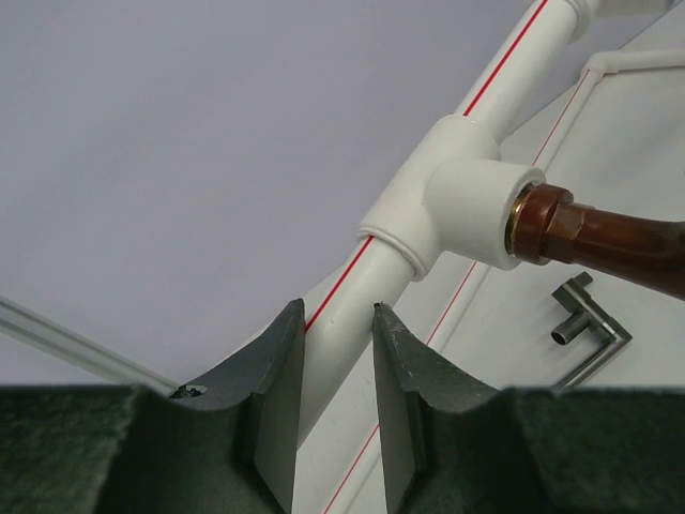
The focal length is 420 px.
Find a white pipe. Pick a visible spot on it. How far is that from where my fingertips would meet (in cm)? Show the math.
Where the fingertips would meet: pixel (340, 312), depth ~ 14.9 cm
White pipe: pixel (493, 102), depth ~ 15.9 cm
Forward = object depth - fingertip depth = 15.9 - 14.9 = 1.0 cm
Right of the fingertips ~ 5.9 cm
Down from the fingertips ~ -7.9 cm
Straight-line distance = sqrt(forward**2 + right**2 + down**2) = sqrt(1.0**2 + 5.9**2 + (-7.9)**2) = 9.9 cm
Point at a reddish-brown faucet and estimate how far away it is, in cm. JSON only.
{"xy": [638, 251], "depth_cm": 11.1}
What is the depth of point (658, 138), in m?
0.557
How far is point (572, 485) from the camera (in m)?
0.030
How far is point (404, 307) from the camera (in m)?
0.606
